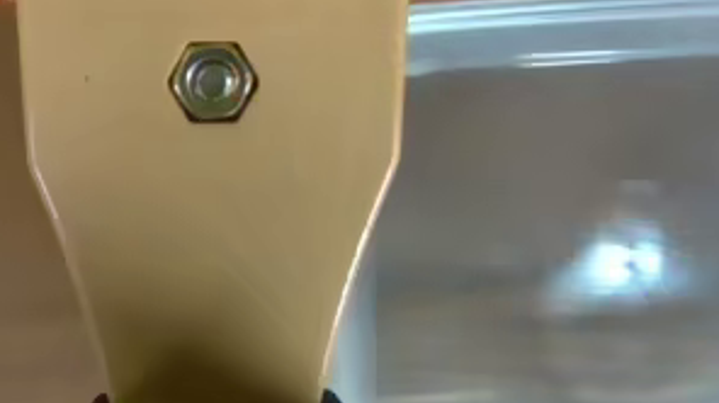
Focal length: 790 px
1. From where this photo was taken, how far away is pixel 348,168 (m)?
0.063 meters
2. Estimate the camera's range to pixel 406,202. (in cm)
33.2 centimeters
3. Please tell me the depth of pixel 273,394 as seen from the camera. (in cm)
7.4 centimeters
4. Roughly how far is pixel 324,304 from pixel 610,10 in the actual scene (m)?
0.314 meters
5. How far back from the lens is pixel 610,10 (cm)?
35.1 centimeters
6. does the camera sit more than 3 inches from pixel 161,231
Nope
